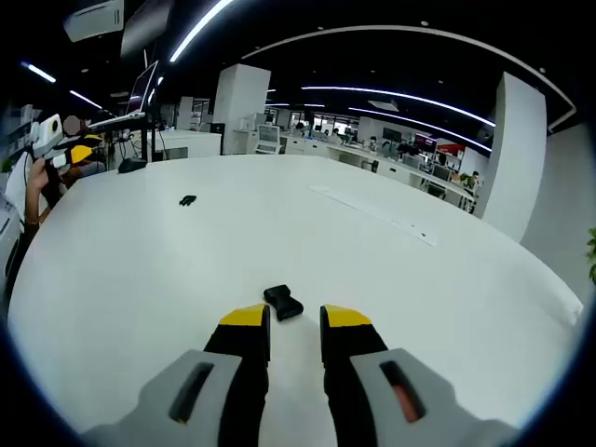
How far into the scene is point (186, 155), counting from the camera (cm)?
Roughly 175.4 cm from the viewpoint.
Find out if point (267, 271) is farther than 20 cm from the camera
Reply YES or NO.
NO
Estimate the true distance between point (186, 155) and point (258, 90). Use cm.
About 357.1 cm, straight-line.
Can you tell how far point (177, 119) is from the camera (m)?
About 4.242 m.
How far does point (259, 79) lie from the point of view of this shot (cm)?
About 400.1 cm.
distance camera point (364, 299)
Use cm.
About 15.3 cm.
